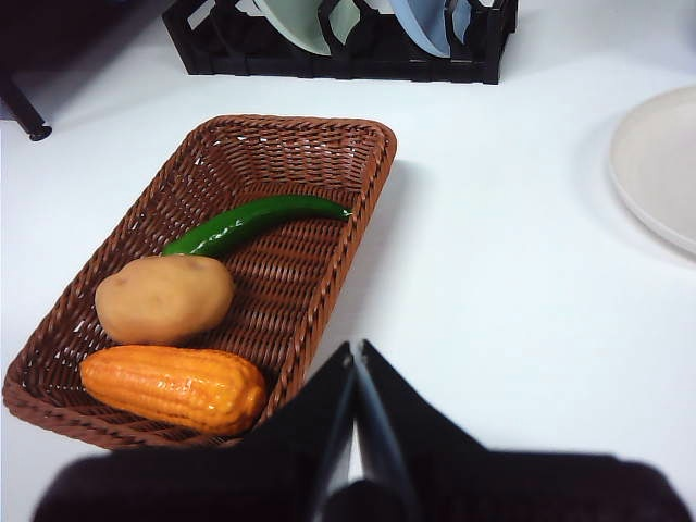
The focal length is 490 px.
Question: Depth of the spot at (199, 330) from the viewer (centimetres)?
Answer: 34.0 centimetres

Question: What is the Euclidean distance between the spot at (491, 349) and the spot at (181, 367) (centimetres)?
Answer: 20.2 centimetres

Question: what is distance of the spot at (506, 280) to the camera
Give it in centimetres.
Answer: 36.9 centimetres

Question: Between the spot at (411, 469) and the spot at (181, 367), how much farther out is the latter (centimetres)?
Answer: 23.1 centimetres

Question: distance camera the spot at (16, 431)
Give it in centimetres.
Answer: 36.0 centimetres

